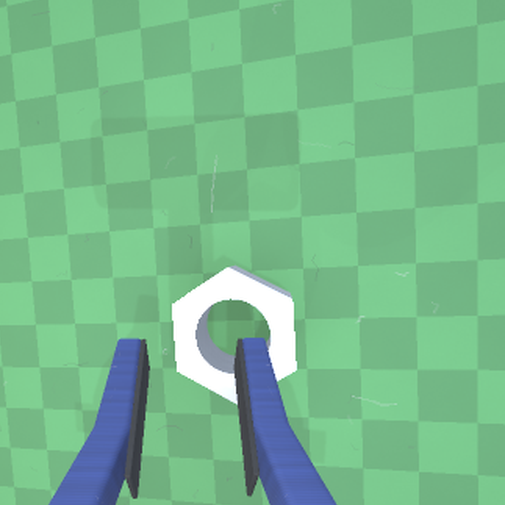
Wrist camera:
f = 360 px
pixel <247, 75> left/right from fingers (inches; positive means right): 0.8
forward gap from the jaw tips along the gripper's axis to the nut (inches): 0.4
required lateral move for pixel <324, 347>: right
